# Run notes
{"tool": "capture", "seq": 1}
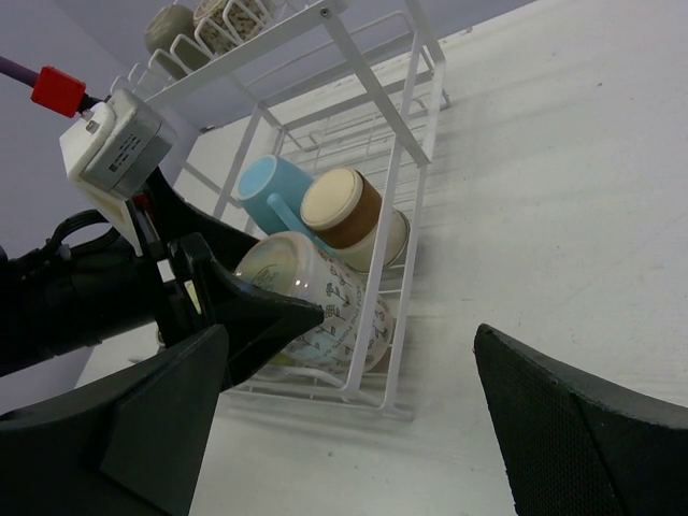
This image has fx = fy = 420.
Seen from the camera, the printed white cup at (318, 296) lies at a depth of 30.1 cm.
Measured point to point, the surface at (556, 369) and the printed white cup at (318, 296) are 21.6 cm apart.
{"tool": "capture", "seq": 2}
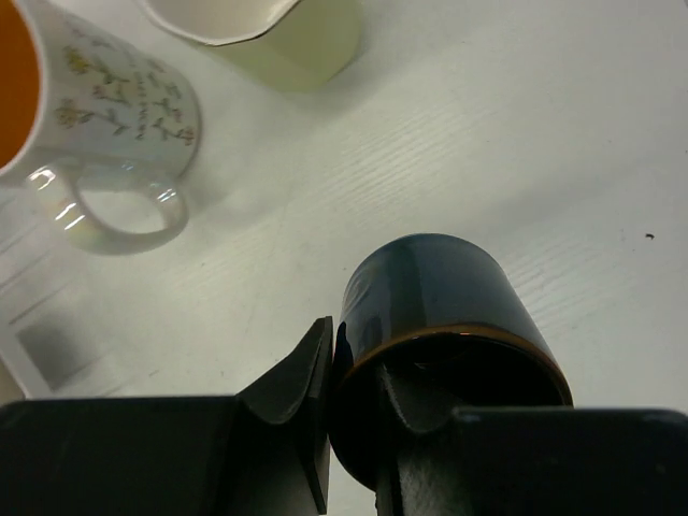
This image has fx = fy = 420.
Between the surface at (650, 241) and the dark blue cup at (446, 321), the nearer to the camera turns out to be the dark blue cup at (446, 321).
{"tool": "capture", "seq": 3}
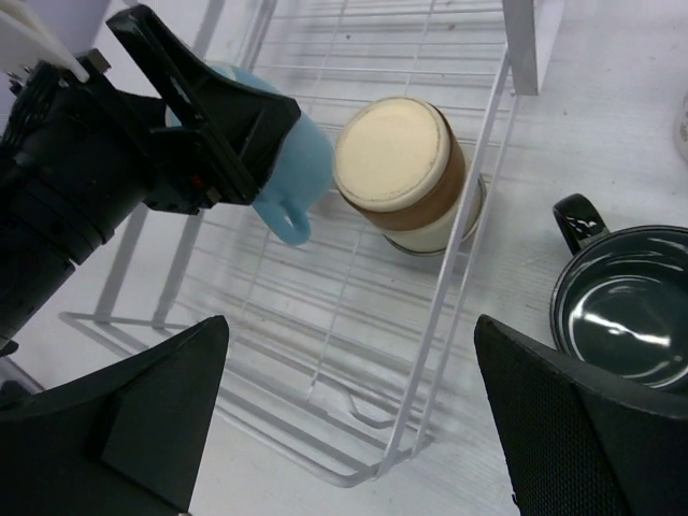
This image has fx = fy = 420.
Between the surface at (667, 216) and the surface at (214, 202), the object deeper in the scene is the surface at (667, 216).
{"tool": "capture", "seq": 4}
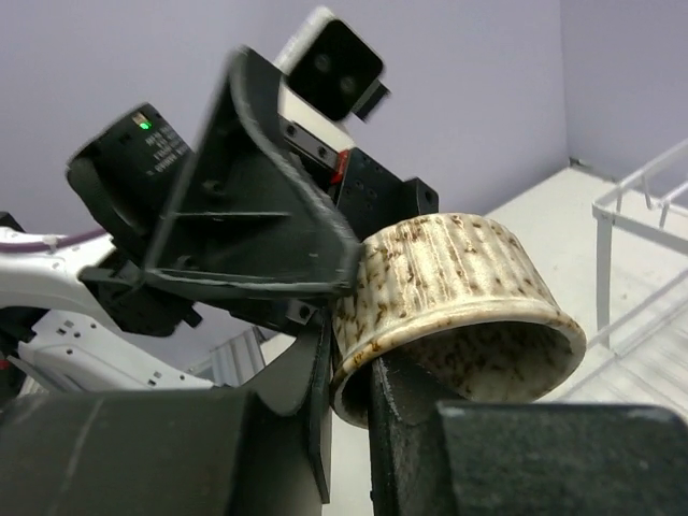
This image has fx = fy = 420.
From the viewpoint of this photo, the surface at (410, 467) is 5.0 cm away.
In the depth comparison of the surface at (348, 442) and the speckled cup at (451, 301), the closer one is the speckled cup at (451, 301).
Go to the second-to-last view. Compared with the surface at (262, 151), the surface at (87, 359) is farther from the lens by 24.9 cm.
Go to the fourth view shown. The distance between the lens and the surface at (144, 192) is 22.1 cm.
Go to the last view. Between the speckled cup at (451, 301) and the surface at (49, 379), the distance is 51.6 cm.
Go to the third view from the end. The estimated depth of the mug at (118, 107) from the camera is 19.6 cm.
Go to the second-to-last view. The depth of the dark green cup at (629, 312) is 26.0 cm.
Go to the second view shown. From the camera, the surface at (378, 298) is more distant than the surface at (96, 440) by 8.2 cm.
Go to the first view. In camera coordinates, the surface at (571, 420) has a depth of 8.4 cm.
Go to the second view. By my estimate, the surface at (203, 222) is 28.4 cm from the camera.
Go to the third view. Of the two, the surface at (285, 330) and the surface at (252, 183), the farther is the surface at (285, 330).
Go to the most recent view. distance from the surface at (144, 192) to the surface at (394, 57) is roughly 55.1 cm
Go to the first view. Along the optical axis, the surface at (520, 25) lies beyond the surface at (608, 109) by 12.8 cm.
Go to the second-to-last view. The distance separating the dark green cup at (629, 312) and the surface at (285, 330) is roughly 26.2 cm.
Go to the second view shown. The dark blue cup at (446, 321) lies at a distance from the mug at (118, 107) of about 18.6 cm.
